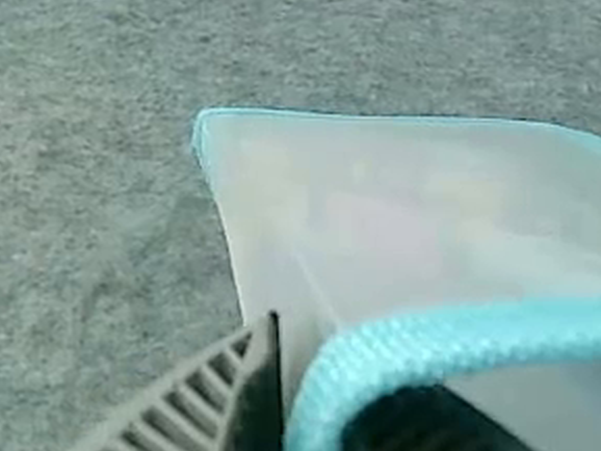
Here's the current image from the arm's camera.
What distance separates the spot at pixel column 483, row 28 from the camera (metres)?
0.344 m
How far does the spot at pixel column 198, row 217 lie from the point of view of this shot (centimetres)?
27.6 cm
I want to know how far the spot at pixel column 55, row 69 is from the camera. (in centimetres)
32.6 cm
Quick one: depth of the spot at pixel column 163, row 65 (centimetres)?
32.8 cm
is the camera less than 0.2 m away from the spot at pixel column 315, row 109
nope
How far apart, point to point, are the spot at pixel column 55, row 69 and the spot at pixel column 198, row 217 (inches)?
3.5 in
